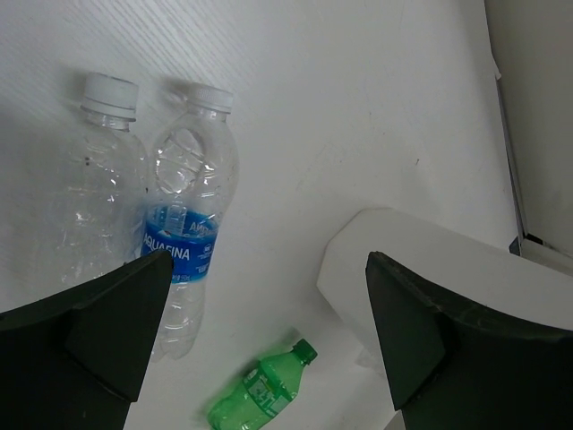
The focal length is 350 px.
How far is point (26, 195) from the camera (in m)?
0.245
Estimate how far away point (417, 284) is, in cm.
10.2
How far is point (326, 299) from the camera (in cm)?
46.5
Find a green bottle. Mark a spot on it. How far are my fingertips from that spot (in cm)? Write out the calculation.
Where the fingertips would meet: pixel (267, 258), depth ≈ 14.9 cm
Green bottle: pixel (269, 387), depth ≈ 42.7 cm
Ahead = object depth − fingertip depth = 42.7 − 14.9 = 27.8 cm
Right of the fingertips ≈ -0.7 cm
Down from the fingertips ≈ 18.9 cm
Straight-line distance = √(ahead² + right² + down²) = √(27.8² + (-0.7)² + 18.9²) = 33.6 cm
